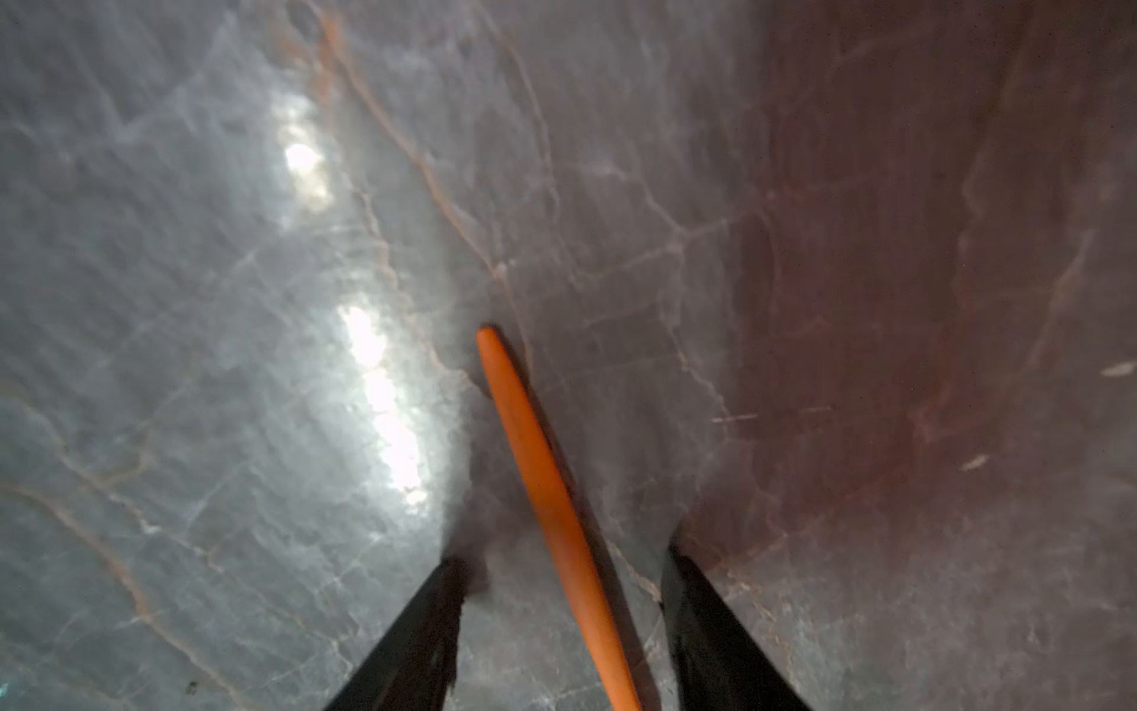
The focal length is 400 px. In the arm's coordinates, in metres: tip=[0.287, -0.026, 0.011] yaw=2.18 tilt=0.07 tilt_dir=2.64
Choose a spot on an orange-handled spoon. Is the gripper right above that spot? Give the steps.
Orange-handled spoon: at (542, 480)
Spot straight below the gripper: (564, 579)
Gap right in the image ≈ -0.005 m
Gap up in the image ≈ 0.030 m
Image right, in the arm's axes = (cos(yaw), sin(yaw)) = (cos(2.18), sin(2.18)) = (-0.572, 0.820)
Image up, in the arm's axes = (-sin(yaw), cos(yaw)) = (-0.820, -0.572)
Move = gap right × image right + gap up × image up = -0.005 × (-0.572, 0.820) + 0.030 × (-0.820, -0.572) = (-0.022, -0.021) m
Goal = tip + move = (0.287, -0.026) + (-0.022, -0.021) = (0.265, -0.047) m
Distance to move = √((-0.022)² + (-0.021)²) = 0.030 m
Lined up (within 0.02 m)? 0.030 ≥ 0.02, so no
